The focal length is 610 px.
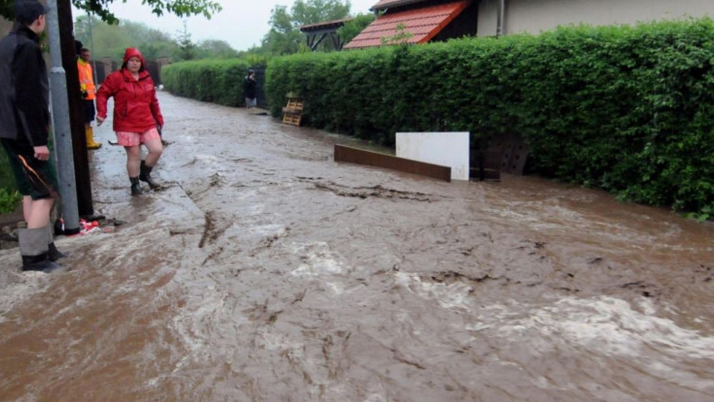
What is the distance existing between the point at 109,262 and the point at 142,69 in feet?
10.6

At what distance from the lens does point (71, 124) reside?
19.3 feet

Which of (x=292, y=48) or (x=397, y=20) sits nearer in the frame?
(x=397, y=20)

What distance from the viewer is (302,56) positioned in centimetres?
1763

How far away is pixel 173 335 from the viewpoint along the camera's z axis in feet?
11.9

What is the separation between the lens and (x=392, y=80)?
12.5 m

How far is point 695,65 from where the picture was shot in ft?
21.9

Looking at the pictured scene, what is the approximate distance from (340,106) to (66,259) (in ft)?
35.2

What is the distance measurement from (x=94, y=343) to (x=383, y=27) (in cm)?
1517

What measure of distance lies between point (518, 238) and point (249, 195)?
10.6 ft

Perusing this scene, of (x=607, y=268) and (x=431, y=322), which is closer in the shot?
(x=431, y=322)

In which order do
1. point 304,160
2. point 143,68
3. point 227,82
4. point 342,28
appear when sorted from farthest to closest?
point 227,82
point 342,28
point 304,160
point 143,68

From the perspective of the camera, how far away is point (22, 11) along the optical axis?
459 cm

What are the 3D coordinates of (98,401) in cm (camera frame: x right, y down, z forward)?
(-126, 97, 296)

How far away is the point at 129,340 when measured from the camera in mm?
3592

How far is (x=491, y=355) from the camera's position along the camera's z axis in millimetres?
3427

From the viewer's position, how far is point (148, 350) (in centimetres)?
347

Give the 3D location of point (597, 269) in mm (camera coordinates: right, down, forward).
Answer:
(1928, 552, 4896)

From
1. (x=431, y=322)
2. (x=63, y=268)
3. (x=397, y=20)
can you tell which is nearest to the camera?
(x=431, y=322)

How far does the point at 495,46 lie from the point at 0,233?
24.1 feet

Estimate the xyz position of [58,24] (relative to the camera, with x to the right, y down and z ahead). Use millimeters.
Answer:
(-2747, -1620, 5568)

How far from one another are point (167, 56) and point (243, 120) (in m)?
45.3

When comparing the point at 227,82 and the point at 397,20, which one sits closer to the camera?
the point at 397,20
